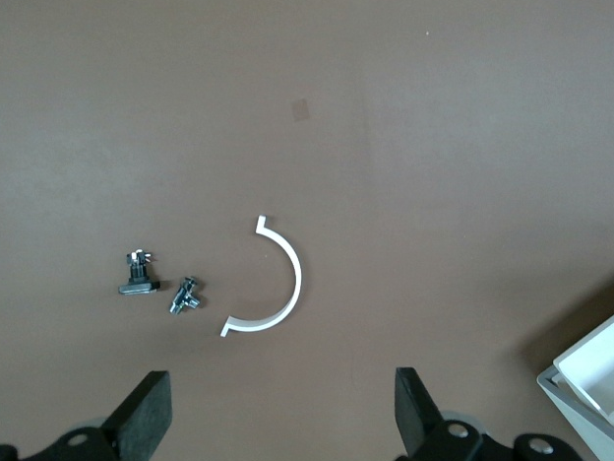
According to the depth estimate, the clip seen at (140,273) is 57.1cm from the camera.
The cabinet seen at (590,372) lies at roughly 50.0cm from the camera.
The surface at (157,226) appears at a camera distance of 57.6cm.
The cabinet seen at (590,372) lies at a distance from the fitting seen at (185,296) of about 57.5cm.
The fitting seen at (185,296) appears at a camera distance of 57.6cm.
